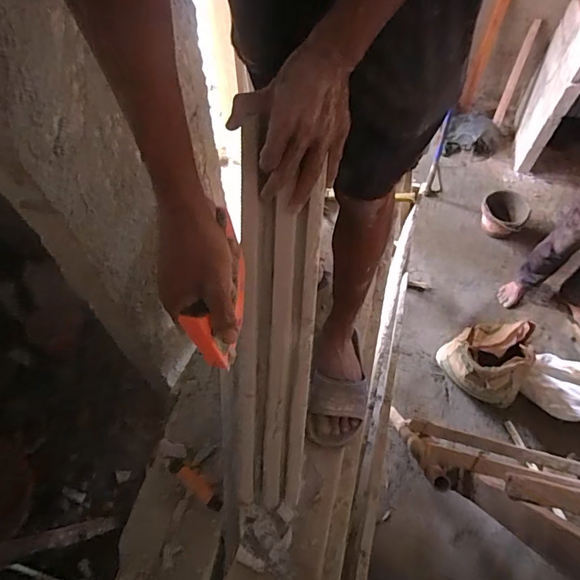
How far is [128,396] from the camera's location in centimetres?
232.0

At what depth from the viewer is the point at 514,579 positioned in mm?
1765

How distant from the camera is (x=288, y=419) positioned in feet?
2.100

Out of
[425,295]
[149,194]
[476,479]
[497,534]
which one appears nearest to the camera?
[476,479]

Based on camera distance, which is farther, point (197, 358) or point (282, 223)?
point (197, 358)

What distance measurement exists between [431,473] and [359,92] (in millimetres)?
960

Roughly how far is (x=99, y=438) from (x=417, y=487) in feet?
5.004

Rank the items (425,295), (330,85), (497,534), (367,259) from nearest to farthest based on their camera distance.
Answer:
(330,85)
(367,259)
(497,534)
(425,295)

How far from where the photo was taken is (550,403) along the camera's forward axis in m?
2.004

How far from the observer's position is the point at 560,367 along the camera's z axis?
2.079 meters

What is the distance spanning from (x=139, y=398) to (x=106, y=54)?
7.250 feet

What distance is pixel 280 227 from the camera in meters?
0.525

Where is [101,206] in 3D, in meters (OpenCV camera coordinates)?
(-0.398, -0.177, 0.921)

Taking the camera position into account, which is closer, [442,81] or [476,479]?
[442,81]

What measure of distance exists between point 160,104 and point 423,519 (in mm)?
2012

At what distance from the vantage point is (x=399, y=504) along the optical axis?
1891 millimetres

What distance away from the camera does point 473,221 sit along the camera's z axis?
2680mm

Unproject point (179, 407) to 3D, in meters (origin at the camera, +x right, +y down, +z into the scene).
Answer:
(-0.232, 0.246, 0.924)

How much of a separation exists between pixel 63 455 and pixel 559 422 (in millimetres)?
2277

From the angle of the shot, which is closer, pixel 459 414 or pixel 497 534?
pixel 497 534

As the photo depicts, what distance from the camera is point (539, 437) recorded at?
6.419 feet

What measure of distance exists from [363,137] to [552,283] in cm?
227.9

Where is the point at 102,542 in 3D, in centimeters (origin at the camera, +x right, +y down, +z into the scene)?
(-80.9, 108.7, 189.3)
